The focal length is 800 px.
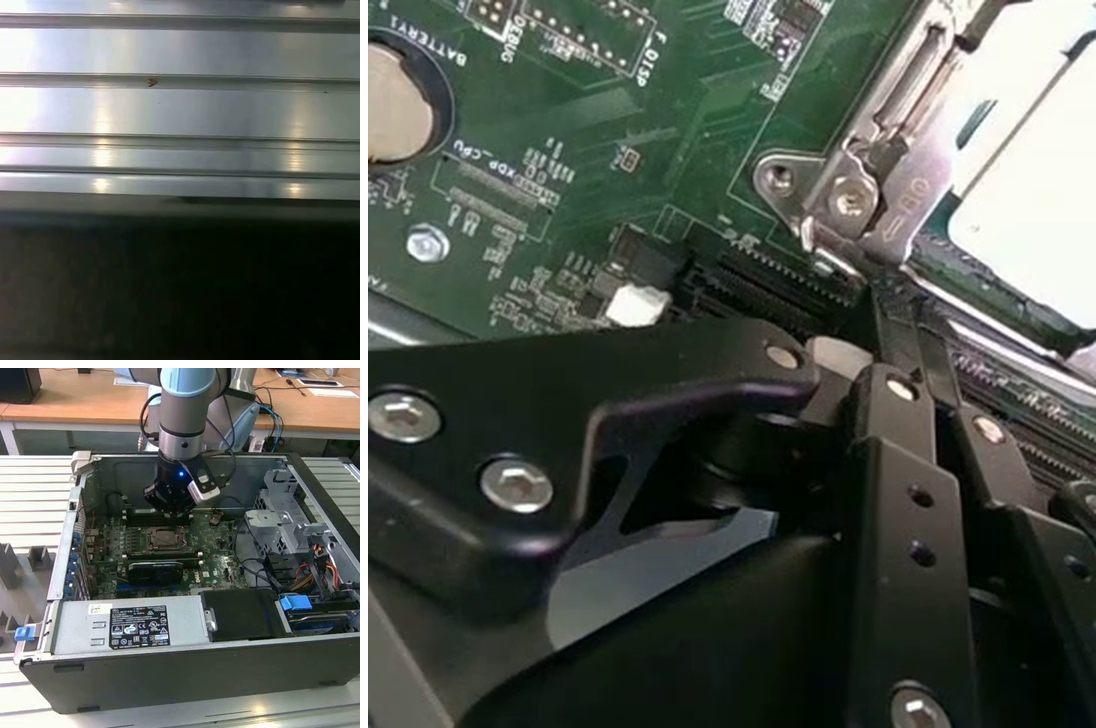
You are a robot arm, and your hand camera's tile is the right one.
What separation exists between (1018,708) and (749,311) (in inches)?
3.87

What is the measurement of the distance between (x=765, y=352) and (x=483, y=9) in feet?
0.26

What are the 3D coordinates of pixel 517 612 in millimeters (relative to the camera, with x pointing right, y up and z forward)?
(-19, -22, 73)

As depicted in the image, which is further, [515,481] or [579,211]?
[579,211]

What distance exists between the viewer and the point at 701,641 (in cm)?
7.0

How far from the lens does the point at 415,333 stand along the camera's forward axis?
169 mm

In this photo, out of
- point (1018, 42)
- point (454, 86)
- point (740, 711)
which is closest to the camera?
point (740, 711)

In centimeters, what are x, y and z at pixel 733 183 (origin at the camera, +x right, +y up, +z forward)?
(0.1, 3.3, 14.8)

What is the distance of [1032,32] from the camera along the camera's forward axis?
4.76 inches

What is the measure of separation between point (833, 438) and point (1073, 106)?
6.8cm

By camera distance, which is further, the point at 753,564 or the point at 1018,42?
the point at 1018,42

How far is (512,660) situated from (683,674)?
0.048 feet

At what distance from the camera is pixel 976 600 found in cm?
8.9

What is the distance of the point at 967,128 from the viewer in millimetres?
132

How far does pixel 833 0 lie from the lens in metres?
0.13

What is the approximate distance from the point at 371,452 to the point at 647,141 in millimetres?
91

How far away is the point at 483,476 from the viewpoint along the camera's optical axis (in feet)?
0.24

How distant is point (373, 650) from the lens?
70 millimetres

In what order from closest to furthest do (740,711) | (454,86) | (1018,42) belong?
(740,711) < (1018,42) < (454,86)

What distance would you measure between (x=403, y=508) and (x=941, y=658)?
0.154 ft

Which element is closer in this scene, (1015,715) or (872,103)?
(1015,715)

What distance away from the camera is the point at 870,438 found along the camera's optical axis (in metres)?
0.10

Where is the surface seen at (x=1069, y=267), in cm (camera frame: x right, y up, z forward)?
(6.2, 1.8, 14.0)
